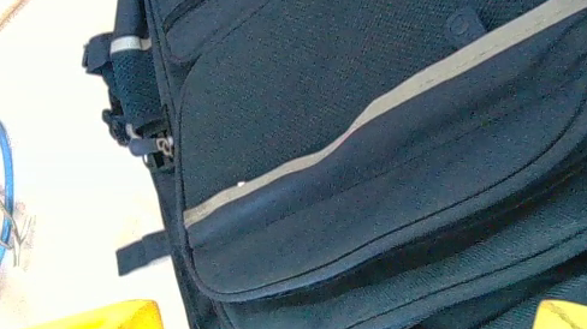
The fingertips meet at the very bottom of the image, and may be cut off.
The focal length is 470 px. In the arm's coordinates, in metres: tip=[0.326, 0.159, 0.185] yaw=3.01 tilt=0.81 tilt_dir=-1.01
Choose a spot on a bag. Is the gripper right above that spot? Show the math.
Bag: at (436, 124)
Where the gripper would land: (472, 284)
Error right in the picture ≈ -0.006 m
Error up in the picture ≈ 0.051 m
Picture right, in the arm's axes = (cos(yaw), sin(yaw)) = (cos(3.01), sin(3.01)) = (-0.991, 0.131)
Picture up, in the arm's axes = (-sin(yaw), cos(yaw)) = (-0.131, -0.991)
Move = error right · picture right + error up · picture up = -0.006 · (-0.991, 0.131) + 0.051 · (-0.131, -0.991) = (-0.001, -0.051) m
Goal = tip + move = (0.326, 0.159) + (-0.001, -0.051) = (0.325, 0.108) m
Length of the move = √((-0.001)² + (-0.051)²) = 0.051 m
Lined up (within 0.02 m)? 0.051 ≥ 0.02, so no
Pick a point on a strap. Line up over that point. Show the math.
Strap: at (153, 246)
Where the gripper would land: (472, 284)
Error right in the picture ≈ -0.312 m
Error up in the picture ≈ -0.005 m (as if seen from straight overhead; perspective puts the point's pixel above the landing spot)
Picture right, in the arm's axes = (cos(yaw), sin(yaw)) = (cos(3.01), sin(3.01)) = (-0.991, 0.131)
Picture up, in the arm's axes = (-sin(yaw), cos(yaw)) = (-0.131, -0.991)
Move = error right · picture right + error up · picture up = -0.312 · (-0.991, 0.131) + (-0.005) · (-0.131, -0.991) = (0.310, -0.036) m
Goal = tip + move = (0.326, 0.159) + (0.310, -0.036) = (0.636, 0.123) m
Length of the move = √(0.310² + (-0.036)²) = 0.312 m
Lined up before the move (within 0.02 m)? 0.312 ≥ 0.02, so no
